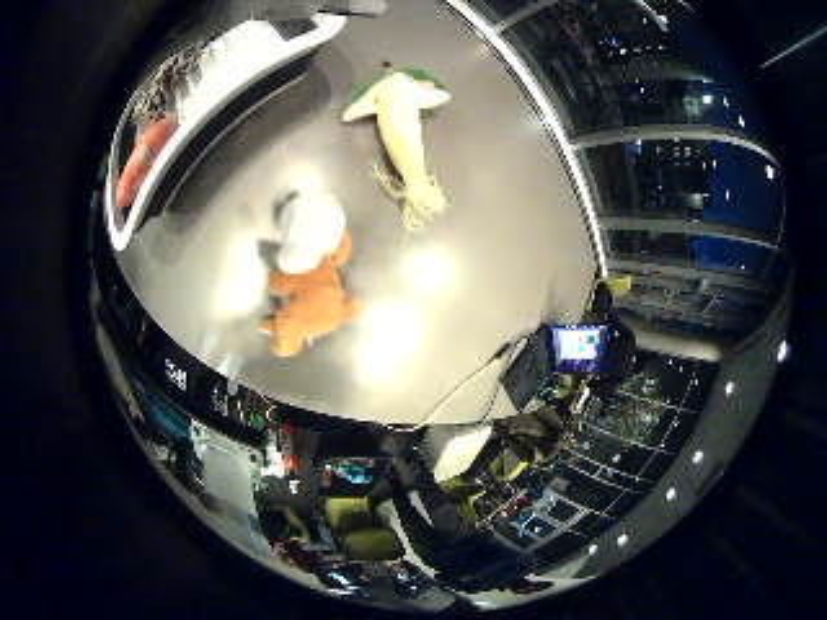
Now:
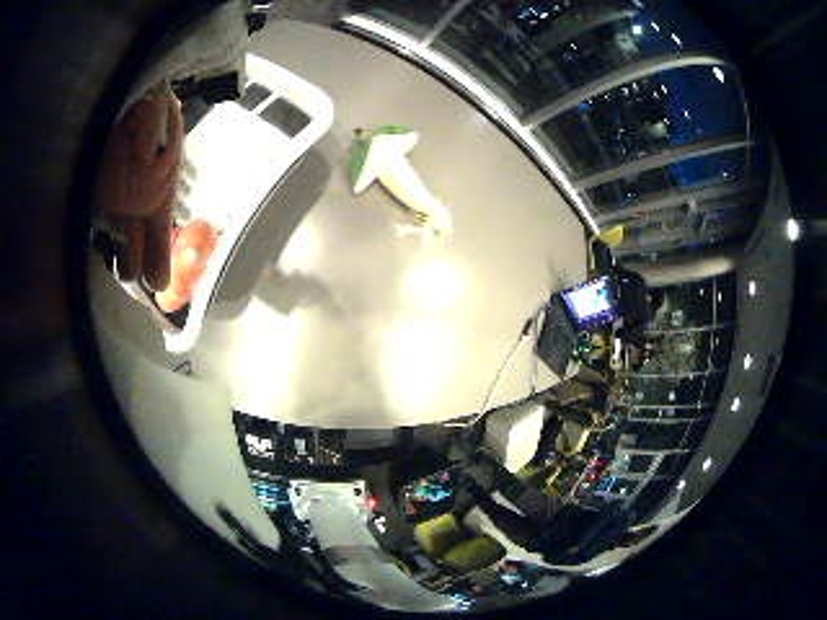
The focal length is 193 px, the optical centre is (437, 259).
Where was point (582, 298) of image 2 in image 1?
[571, 340]
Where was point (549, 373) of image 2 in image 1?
[507, 403]
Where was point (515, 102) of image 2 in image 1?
[568, 117]
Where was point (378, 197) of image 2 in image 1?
[369, 139]
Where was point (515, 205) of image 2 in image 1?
[536, 213]
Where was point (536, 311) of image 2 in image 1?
[518, 336]
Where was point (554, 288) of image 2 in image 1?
[545, 319]
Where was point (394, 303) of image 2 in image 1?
[349, 272]
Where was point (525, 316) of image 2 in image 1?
[505, 338]
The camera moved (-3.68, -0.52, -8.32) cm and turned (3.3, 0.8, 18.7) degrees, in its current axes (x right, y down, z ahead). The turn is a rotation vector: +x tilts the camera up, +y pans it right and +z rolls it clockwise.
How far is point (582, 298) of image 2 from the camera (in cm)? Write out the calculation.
In image 1: (571, 340)
Lens distortion: too large to triangulate
Depth by eye ~ 65.9 cm
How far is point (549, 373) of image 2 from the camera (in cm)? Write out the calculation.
In image 1: (507, 403)
Lens distortion: too large to triangulate
Depth by eye ~ 65.2 cm
